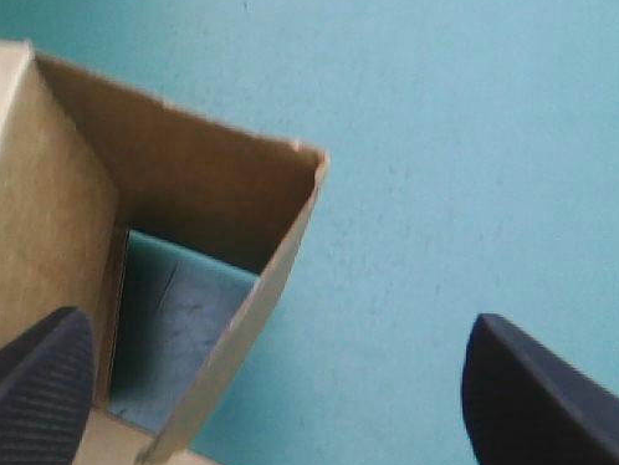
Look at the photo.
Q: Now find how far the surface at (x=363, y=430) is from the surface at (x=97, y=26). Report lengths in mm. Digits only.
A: 305
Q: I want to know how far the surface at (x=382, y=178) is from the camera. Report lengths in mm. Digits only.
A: 401
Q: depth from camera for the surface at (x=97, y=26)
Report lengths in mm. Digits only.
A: 396
